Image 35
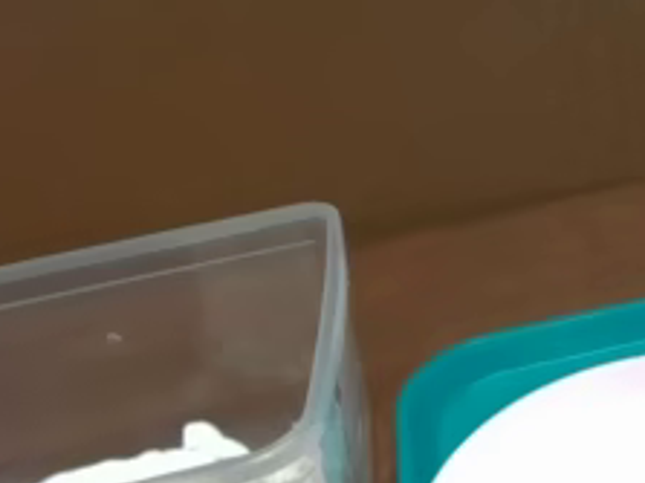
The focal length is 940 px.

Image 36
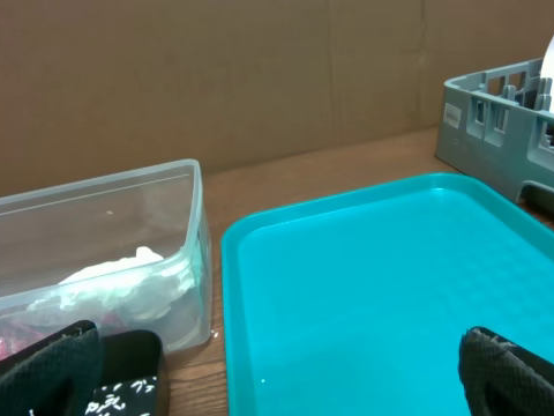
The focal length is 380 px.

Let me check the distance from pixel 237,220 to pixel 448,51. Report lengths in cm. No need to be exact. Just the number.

42

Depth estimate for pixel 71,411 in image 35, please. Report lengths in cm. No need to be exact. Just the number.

46

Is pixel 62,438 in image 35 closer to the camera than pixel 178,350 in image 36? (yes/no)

No

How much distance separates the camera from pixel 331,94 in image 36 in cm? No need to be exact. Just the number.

58

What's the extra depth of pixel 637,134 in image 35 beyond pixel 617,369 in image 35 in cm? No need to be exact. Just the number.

21

